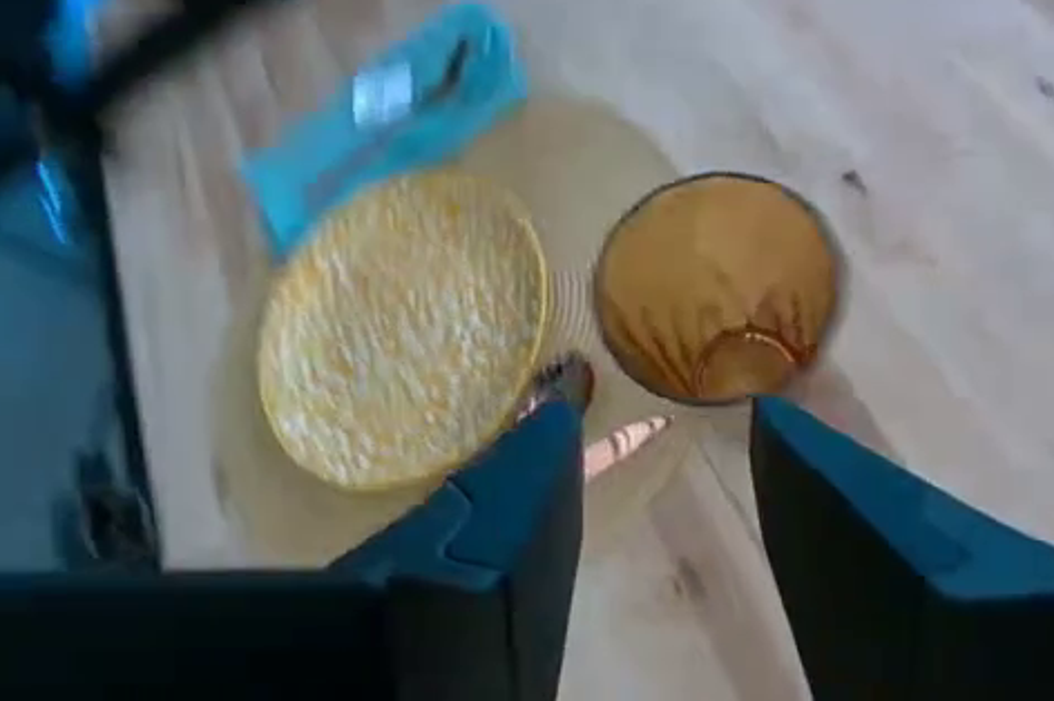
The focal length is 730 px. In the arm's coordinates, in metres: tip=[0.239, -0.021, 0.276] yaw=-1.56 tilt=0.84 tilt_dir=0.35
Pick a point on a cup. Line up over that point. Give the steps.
Cup: pixel (720, 275)
Where the gripper would land: (828, 562)
Error right in the image ≈ -0.026 m
Error up in the image ≈ 0.117 m
Image right, in the arm's axes = (cos(yaw), sin(yaw)) = (cos(-1.56), sin(-1.56)) = (0.011, -1.000)
Image up, in the arm's axes = (-sin(yaw), cos(yaw)) = (1.000, 0.011)
Move = error right × image right + error up × image up = -0.026 × (0.011, -1.000) + 0.117 × (1.000, 0.011) = (0.117, 0.027) m
Target = tip + move = (0.239, -0.021) + (0.117, 0.027) = (0.356, 0.006) m
Length of the move = √(0.117² + 0.027²) = 0.120 m
Lined up to begin with (within 0.02 m)? 0.120 ≥ 0.02, so no
